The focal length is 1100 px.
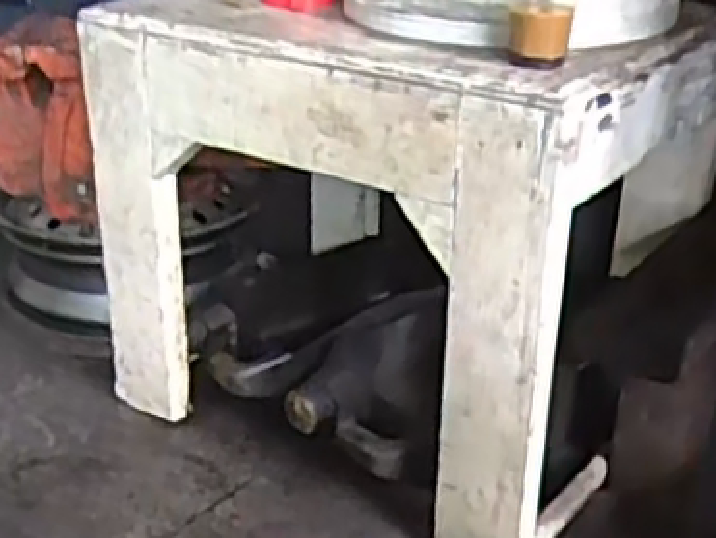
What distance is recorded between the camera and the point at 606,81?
2.678 ft

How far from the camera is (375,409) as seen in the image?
106.1 centimetres

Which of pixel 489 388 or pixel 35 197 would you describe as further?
pixel 35 197

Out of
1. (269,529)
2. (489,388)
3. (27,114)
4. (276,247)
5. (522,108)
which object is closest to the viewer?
(522,108)

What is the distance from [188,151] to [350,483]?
1.161 ft

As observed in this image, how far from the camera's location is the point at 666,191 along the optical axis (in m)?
1.095

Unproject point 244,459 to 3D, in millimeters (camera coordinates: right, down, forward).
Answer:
(-114, 192, 1093)

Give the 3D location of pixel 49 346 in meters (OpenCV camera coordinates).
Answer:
(-0.364, 0.091, 1.282)

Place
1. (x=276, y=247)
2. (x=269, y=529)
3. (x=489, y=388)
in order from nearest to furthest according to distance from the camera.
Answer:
(x=489, y=388) → (x=269, y=529) → (x=276, y=247)

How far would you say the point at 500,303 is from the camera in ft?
2.771

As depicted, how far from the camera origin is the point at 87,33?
1.033 m

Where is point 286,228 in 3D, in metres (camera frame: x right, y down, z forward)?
(-0.090, -0.051, 1.385)

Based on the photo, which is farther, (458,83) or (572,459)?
(572,459)

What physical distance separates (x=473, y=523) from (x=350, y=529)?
12.8 centimetres

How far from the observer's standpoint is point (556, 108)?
76.6cm

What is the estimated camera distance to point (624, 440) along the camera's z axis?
102.3 cm

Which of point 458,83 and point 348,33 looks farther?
point 348,33

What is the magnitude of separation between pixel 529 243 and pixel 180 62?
36.3 centimetres

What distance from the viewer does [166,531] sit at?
3.259 feet

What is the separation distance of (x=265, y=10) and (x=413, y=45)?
217 mm

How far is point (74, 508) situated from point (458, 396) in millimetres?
389

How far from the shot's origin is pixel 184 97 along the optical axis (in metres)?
0.985

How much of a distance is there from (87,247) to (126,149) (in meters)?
0.222
